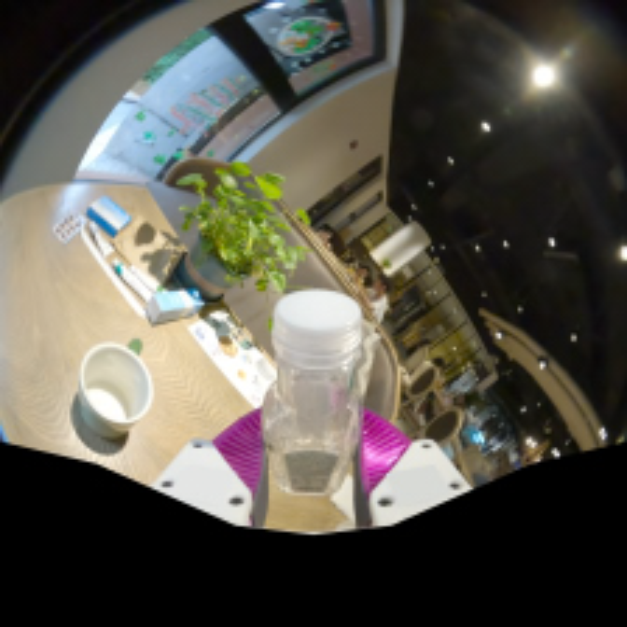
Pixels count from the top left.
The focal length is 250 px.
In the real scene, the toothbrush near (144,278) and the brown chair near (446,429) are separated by 102 inches, point to point.
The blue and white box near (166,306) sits 14 inches from the camera.
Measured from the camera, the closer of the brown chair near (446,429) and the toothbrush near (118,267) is the toothbrush.
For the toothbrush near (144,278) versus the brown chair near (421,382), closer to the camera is the toothbrush.
